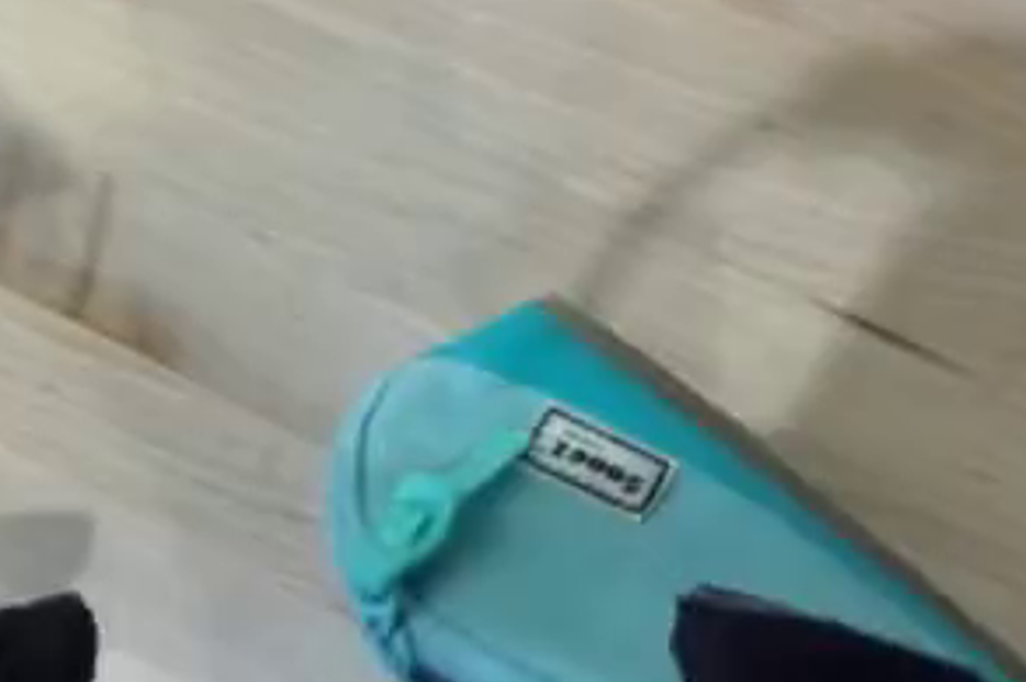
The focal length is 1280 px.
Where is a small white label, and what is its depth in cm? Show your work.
Pixel: (576, 452)
Endpoints: (538, 431), (660, 492)
Apparent size = sqrt((660 - 538)^2 + (492 - 431)^2) = 136 px
True size ≈ 3.1 cm
Distance from the camera = focal length * true size / apparent size = 1280 * 3.1 / 136 = 29.2 cm
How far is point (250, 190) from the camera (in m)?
0.362
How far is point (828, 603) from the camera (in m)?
0.286
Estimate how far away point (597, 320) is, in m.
0.337
